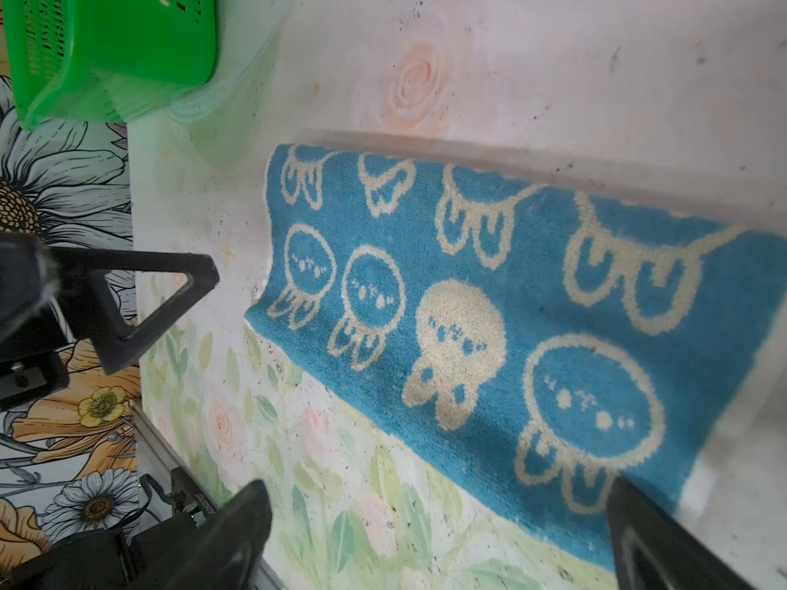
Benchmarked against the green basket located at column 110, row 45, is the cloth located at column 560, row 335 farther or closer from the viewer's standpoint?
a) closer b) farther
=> a
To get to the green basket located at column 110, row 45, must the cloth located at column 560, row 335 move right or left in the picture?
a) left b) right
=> a
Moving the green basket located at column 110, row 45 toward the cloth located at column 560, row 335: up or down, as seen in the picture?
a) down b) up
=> a
